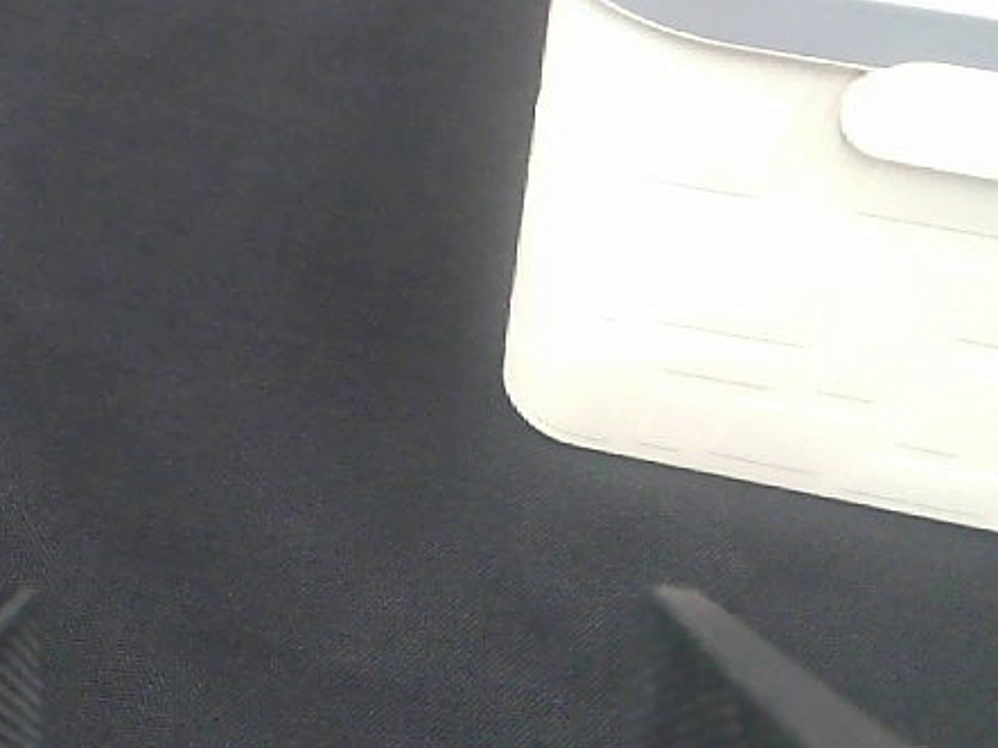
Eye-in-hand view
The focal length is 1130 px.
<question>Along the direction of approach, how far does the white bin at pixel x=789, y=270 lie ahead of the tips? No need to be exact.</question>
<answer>Something like 22 centimetres.</answer>
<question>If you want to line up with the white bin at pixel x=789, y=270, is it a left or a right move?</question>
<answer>The answer is right.</answer>
